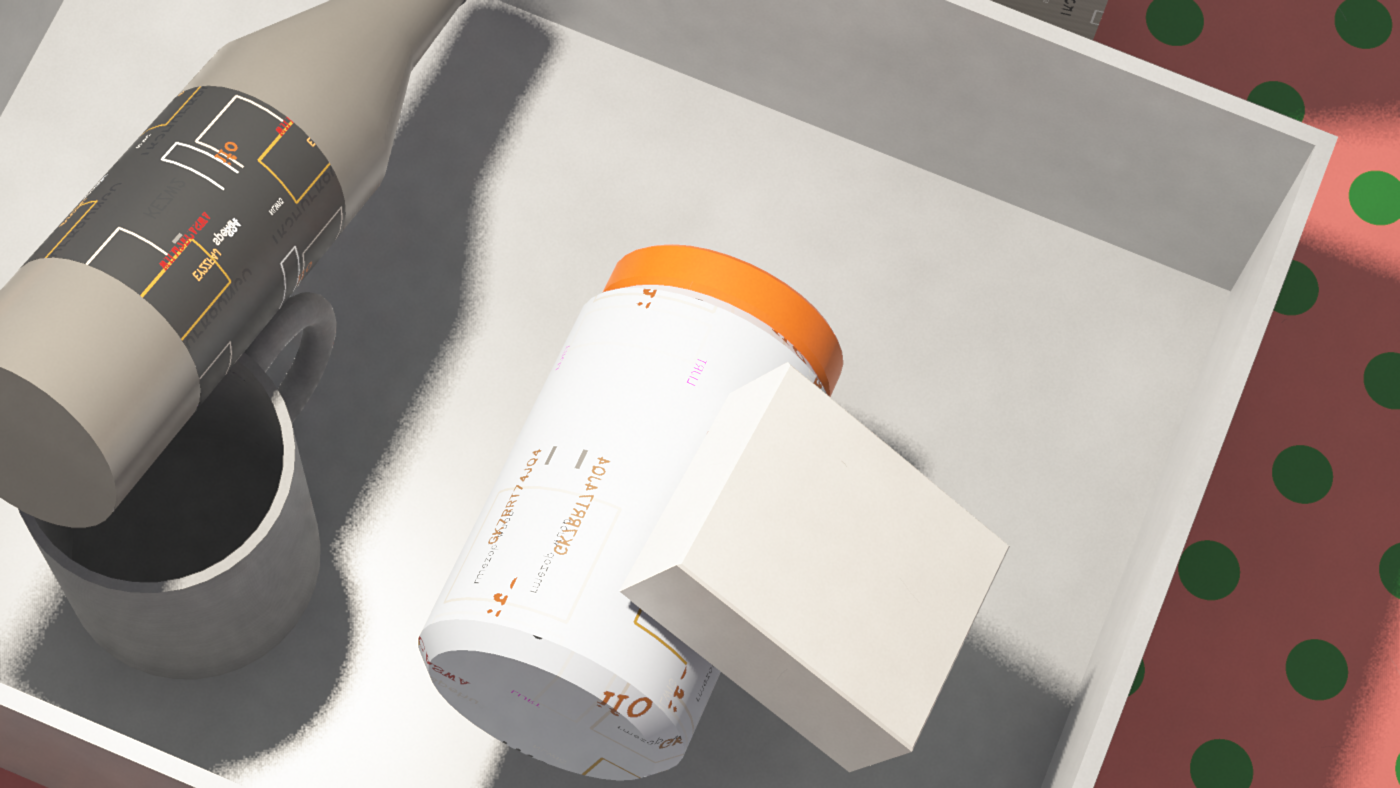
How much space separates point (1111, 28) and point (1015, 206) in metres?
0.075

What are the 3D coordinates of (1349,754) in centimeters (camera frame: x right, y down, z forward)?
(20.1, 11.2, 94.2)

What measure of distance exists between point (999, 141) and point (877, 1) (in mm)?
76

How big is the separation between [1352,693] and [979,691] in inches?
4.61

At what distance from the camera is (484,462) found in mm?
958

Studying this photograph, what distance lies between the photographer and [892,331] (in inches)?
38.52

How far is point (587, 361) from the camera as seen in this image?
86.3cm

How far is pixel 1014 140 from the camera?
952 mm

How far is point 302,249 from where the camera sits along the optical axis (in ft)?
2.754

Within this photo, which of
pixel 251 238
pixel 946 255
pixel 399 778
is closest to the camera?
pixel 251 238

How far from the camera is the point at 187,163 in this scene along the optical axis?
822 mm

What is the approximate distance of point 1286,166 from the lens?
0.896 meters

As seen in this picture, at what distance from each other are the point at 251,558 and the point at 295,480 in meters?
0.026

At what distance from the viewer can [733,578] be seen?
797 mm

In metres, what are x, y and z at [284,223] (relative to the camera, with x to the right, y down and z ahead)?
(-0.113, -0.046, 0.831)

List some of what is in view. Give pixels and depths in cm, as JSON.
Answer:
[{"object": "mug", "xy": [209, 523], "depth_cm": 94.3}]

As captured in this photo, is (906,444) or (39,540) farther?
(906,444)

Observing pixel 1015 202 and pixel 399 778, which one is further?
pixel 1015 202
